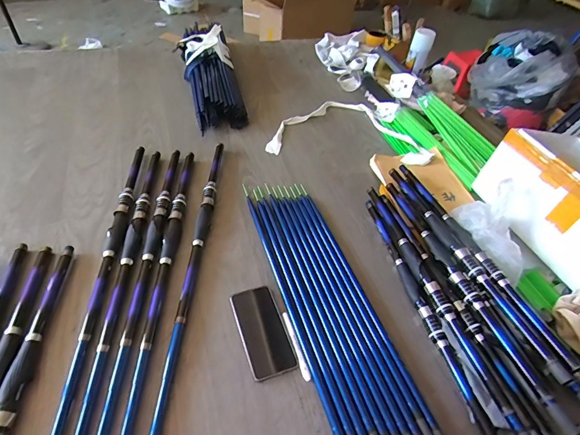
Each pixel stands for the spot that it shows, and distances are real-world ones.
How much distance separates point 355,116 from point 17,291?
96.6 cm

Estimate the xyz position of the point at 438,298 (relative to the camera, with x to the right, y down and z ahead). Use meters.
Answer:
(0.266, 0.145, 0.665)

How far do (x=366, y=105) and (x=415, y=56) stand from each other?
0.743 feet

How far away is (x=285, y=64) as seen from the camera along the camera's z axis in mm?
1399

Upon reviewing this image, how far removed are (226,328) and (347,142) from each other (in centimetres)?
64.7

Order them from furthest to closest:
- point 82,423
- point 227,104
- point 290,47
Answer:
point 290,47, point 227,104, point 82,423

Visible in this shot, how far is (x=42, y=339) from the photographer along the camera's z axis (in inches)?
23.19

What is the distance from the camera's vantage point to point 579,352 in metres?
0.637

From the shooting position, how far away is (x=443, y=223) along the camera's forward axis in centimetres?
77.4

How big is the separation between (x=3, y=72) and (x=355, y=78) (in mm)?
1141

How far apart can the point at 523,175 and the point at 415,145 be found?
33.7cm

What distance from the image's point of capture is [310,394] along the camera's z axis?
1.875 feet

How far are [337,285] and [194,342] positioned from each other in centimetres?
28.0

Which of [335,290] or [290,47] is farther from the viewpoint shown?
[290,47]

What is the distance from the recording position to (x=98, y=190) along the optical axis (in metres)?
0.841

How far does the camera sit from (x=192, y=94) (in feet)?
3.675

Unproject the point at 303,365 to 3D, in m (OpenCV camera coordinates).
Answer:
(0.021, 0.238, 0.595)

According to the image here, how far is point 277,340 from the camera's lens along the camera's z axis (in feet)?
2.053

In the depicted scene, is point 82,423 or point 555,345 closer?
point 82,423

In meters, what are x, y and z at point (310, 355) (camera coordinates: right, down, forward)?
(0.033, 0.226, 0.606)

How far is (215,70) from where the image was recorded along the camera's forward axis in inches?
45.54

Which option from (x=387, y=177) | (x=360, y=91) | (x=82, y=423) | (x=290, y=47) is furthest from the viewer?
(x=290, y=47)

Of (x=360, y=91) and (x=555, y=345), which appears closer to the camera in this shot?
(x=555, y=345)
